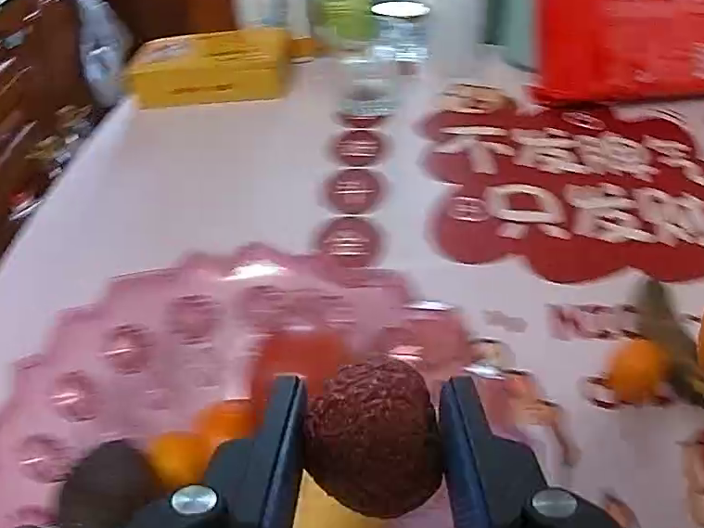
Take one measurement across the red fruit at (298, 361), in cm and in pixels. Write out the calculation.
Real span ≈ 5.2 cm
Endpoints: (250, 383), (347, 341)
Apparent span = √((347 − 250)² + (383 − 341)²) = 106 px
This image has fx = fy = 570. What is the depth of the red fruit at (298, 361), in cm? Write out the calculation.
Distance from the camera = focal length × real span ÷ apparent span = 570 × 5.2 ÷ 106 = 28.0 cm
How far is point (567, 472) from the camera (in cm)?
29.7
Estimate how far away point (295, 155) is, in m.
0.537
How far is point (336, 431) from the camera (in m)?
0.108
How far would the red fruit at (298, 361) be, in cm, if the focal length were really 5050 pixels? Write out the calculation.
Distance from the camera = focal length × real span ÷ apparent span = 5050 × 5.2 ÷ 106 = 247.7 cm
